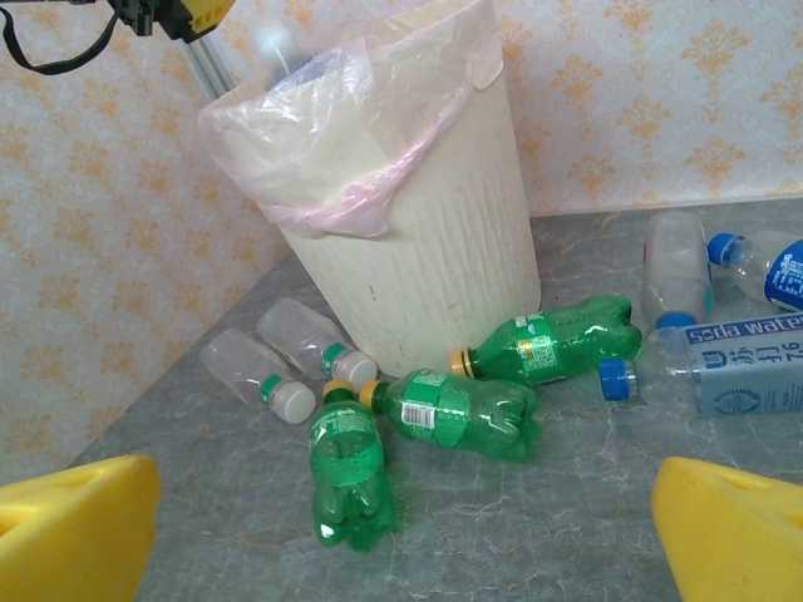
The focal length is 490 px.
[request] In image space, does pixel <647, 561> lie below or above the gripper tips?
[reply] Pixel <647, 561> appears below the gripper tips in the photo.
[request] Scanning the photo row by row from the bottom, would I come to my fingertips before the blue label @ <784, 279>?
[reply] Yep.
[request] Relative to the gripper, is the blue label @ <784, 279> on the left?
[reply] Nope.
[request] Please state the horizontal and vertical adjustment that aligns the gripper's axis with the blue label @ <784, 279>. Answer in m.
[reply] The gripper should go 0.298 m to the right and 0.082 m down.
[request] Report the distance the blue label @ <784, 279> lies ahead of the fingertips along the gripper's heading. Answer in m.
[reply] 0.282 m ahead.
